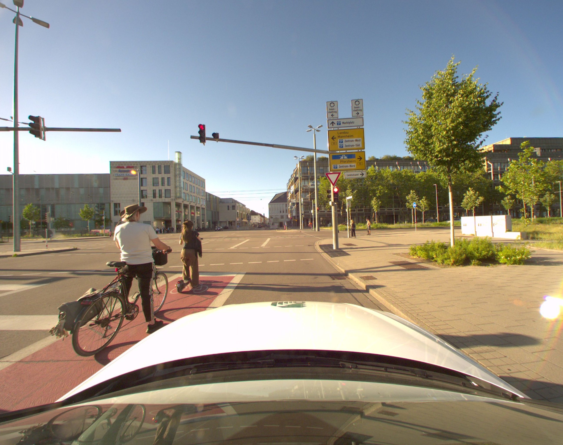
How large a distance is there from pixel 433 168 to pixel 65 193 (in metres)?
85.3

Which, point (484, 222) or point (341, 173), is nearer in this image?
point (341, 173)

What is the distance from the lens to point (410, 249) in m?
8.14

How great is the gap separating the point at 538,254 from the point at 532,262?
4.79 feet

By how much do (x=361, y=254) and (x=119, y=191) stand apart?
239 ft

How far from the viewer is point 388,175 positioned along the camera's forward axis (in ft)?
192

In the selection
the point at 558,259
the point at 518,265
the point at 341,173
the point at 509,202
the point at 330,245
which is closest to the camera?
the point at 518,265

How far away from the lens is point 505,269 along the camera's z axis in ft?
17.4

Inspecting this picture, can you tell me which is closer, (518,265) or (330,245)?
(518,265)

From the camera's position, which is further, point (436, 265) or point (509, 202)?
point (509, 202)

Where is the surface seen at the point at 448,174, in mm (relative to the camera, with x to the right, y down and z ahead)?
(5628, -1583, 7279)

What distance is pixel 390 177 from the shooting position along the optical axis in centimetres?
5432

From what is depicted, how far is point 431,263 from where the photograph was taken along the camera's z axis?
6.60 meters

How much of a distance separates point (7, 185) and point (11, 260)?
8166 cm

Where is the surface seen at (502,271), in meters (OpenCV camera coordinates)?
(5.30, 1.22, 5.16)

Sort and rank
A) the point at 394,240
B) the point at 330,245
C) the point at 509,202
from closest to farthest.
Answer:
the point at 330,245, the point at 394,240, the point at 509,202

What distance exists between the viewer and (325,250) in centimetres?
1112

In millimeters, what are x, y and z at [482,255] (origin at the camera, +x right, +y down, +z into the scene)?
(5995, 1032, 6391)

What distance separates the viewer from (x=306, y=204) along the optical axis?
65.8 metres

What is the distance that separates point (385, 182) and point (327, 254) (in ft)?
185

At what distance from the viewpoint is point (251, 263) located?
798cm

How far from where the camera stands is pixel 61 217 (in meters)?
56.0

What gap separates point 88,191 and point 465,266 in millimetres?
82257
